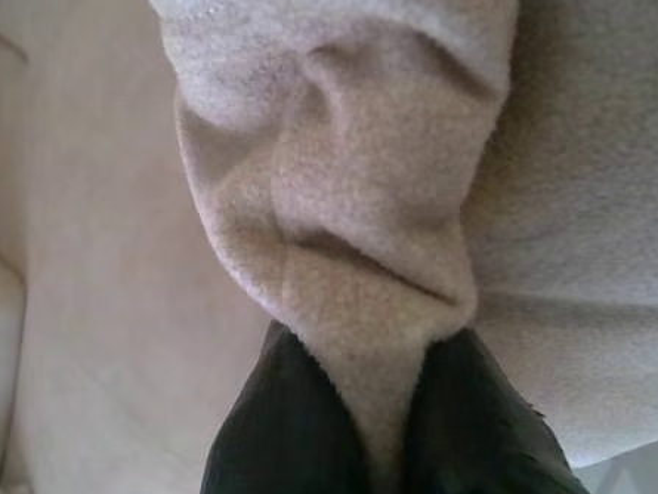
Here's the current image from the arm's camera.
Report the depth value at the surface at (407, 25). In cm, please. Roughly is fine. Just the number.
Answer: 6
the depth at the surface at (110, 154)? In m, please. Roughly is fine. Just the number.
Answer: 0.60
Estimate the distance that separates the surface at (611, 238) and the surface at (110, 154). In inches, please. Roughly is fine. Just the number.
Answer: 23
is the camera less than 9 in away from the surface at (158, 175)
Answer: nope
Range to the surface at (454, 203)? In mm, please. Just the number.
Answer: 66
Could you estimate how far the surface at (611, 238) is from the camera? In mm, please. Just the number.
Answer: 84
